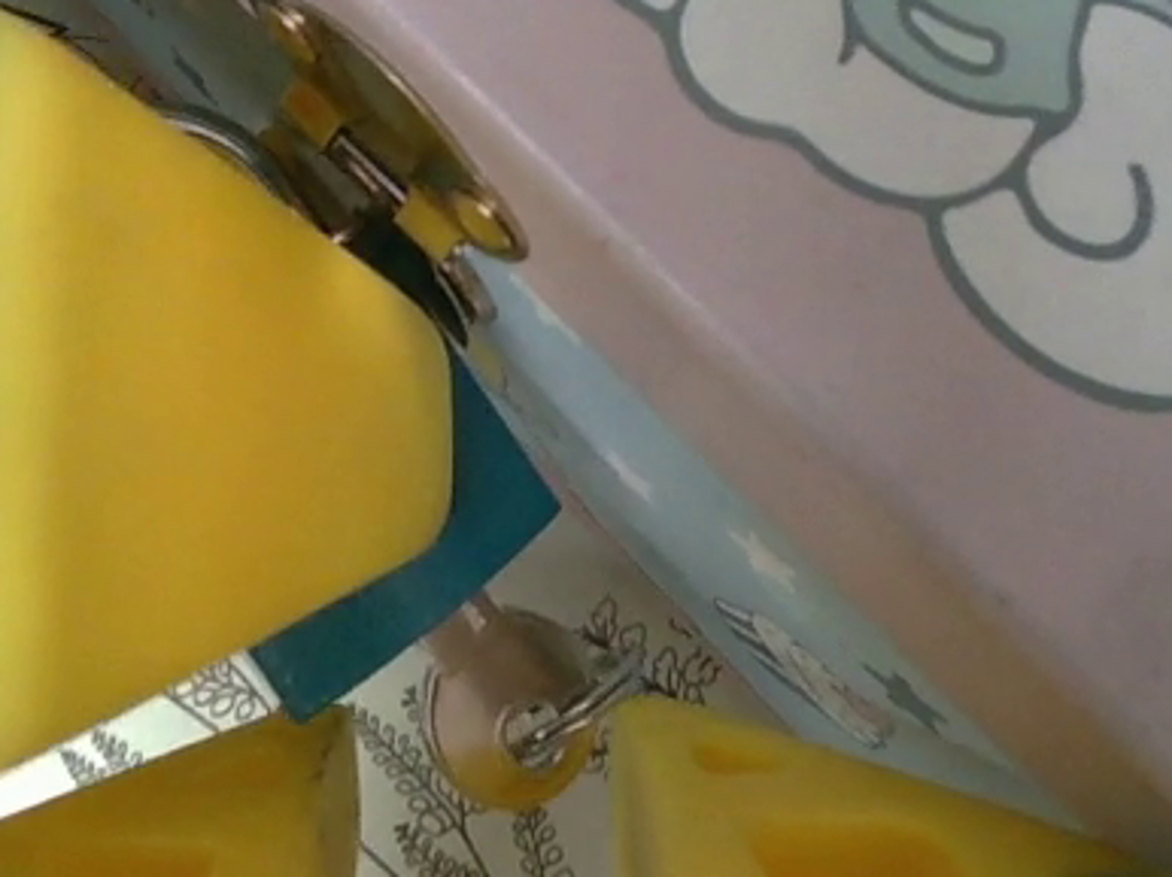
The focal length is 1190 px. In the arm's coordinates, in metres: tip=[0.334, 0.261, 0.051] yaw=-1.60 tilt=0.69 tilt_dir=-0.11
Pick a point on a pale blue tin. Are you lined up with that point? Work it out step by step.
Pale blue tin: at (857, 34)
Going straight down, the gripper lands at: (460, 719)
Offset right in the image ~ 0.018 m
Offset up in the image ~ 0.042 m
Image right, in the arm's axes = (cos(yaw), sin(yaw)) = (cos(-1.60), sin(-1.60)) = (-0.029, -1.000)
Image up, in the arm's axes = (-sin(yaw), cos(yaw)) = (1.000, -0.029)
Move = offset right * image right + offset up * image up = 0.018 * (-0.029, -1.000) + 0.042 * (1.000, -0.029) = (0.041, -0.019) m
Goal = tip + move = (0.334, 0.261) + (0.041, -0.019) = (0.375, 0.242) m
Distance to move = sqrt(0.041**2 + (-0.019)**2) = 0.045 m
Lined up (within 0.02 m)? 0.045 >= 0.02, so no
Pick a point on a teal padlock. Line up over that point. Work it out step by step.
Teal padlock: at (402, 596)
Going straight down, the gripper lands at: (460, 719)
Offset right in the image ~ -0.006 m
Offset up in the image ~ 0.013 m
Image right, in the arm's axes = (cos(yaw), sin(yaw)) = (cos(-1.60), sin(-1.60)) = (-0.029, -1.000)
Image up, in the arm's axes = (-sin(yaw), cos(yaw)) = (1.000, -0.029)
Move = offset right * image right + offset up * image up = -0.006 * (-0.029, -1.000) + 0.013 * (1.000, -0.029) = (0.013, 0.006) m
Goal = tip + move = (0.334, 0.261) + (0.013, 0.006) = (0.347, 0.267) m
Distance to move = sqrt(0.013**2 + 0.006**2) = 0.014 m
Lined up to begin with (within 0.02 m)? 0.014 < 0.02, so yes
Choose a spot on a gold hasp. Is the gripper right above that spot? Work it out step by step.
Gold hasp: at (371, 141)
Going straight down, the gripper lands at: (460, 719)
Offset right in the image ~ -0.008 m
Offset up in the image ~ 0.040 m
Image right, in the arm's axes = (cos(yaw), sin(yaw)) = (cos(-1.60), sin(-1.60)) = (-0.029, -1.000)
Image up, in the arm's axes = (-sin(yaw), cos(yaw)) = (1.000, -0.029)
Move = offset right * image right + offset up * image up = -0.008 * (-0.029, -1.000) + 0.040 * (1.000, -0.029) = (0.040, 0.007) m
Goal = tip + move = (0.334, 0.261) + (0.040, 0.007) = (0.374, 0.268) m
Distance to move = sqrt(0.040**2 + 0.007**2) = 0.041 m
Lined up (within 0.02 m)? 0.041 >= 0.02, so no
